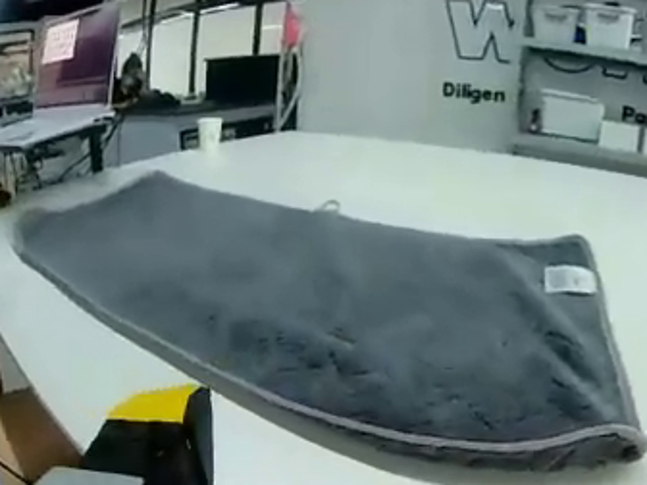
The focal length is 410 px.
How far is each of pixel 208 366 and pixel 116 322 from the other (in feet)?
0.373

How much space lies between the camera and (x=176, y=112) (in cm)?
252.1

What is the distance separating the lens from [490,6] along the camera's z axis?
232.4 centimetres

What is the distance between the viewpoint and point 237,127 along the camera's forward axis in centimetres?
296.3

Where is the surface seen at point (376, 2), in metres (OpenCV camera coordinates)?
(0.304, -1.755, 2.621)

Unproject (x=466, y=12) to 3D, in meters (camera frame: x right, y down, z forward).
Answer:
(0.936, -1.633, 2.421)

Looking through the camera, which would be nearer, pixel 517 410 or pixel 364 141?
pixel 517 410

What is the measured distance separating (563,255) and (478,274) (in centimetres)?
10.4

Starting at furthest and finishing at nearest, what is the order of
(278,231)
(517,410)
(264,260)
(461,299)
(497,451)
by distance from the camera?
(278,231)
(264,260)
(461,299)
(517,410)
(497,451)

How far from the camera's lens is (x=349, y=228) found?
1.639 feet

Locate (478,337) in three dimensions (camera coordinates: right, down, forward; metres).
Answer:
(0.113, 0.073, 0.284)

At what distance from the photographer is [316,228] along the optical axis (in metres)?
0.507

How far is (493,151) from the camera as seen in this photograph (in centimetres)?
266.8

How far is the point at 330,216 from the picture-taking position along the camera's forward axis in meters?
0.543

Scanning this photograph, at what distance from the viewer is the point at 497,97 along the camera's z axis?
2.524 m

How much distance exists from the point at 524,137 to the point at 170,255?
7.226 feet

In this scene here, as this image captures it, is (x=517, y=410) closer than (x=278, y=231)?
Yes

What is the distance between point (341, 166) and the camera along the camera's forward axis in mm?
889

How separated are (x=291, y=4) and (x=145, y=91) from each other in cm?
140.3

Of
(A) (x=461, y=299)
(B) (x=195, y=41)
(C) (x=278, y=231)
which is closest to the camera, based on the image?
(A) (x=461, y=299)

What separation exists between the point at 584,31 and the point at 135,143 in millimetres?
2952

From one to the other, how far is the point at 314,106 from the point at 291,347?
10.019 ft

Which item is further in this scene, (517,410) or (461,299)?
(461,299)
